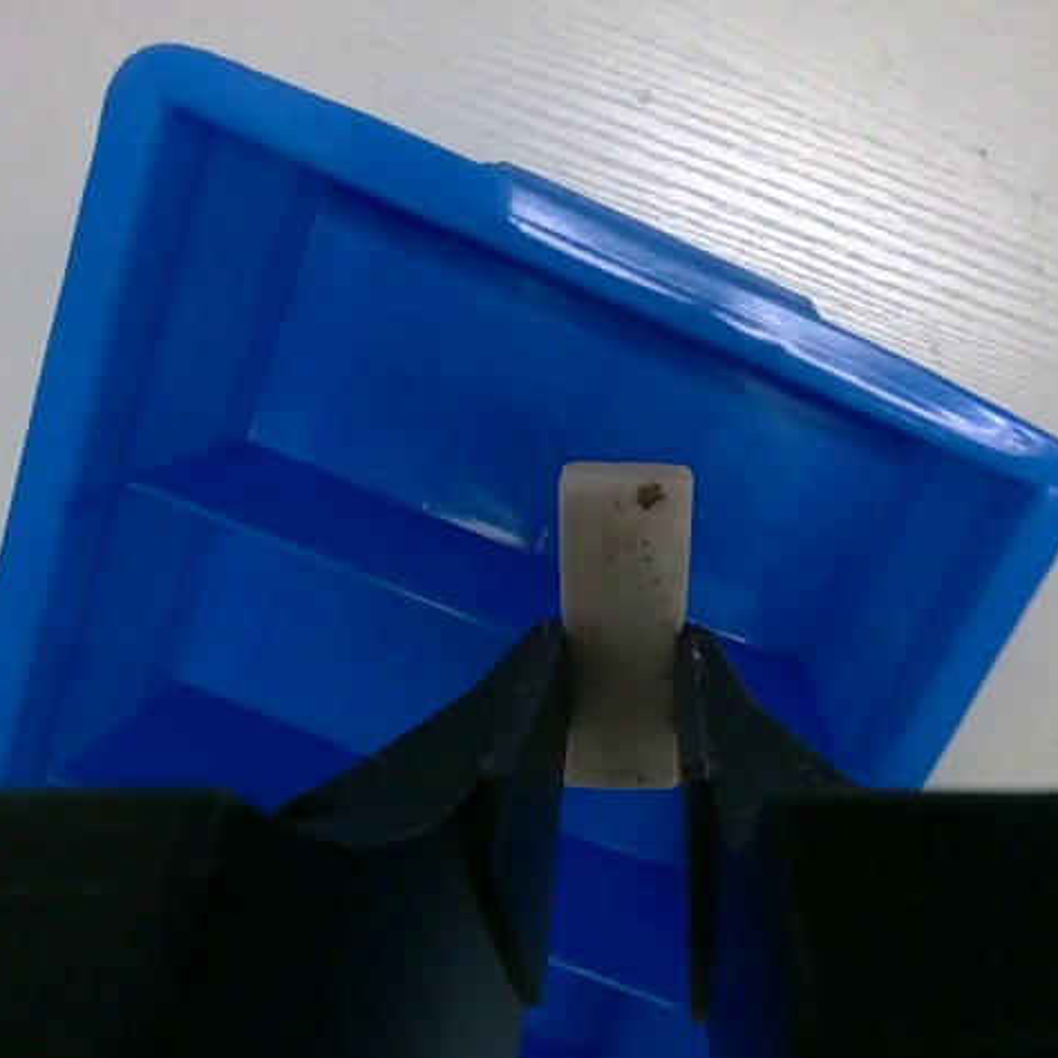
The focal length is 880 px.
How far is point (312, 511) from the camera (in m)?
0.227
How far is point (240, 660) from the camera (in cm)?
27.2
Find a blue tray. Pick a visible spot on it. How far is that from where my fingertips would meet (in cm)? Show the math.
Where the fingertips would meet: at (624, 644), depth ≈ 14.9 cm
Blue tray: at (338, 347), depth ≈ 24.6 cm
Forward = object depth - fingertip depth = 24.6 - 14.9 = 9.7 cm
Right of the fingertips ≈ -8.4 cm
Down from the fingertips ≈ -7.2 cm
Distance = √(forward² + right² + down²) = √(9.7² + (-8.4)² + (-7.2)²) = 14.7 cm
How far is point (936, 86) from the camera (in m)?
0.230
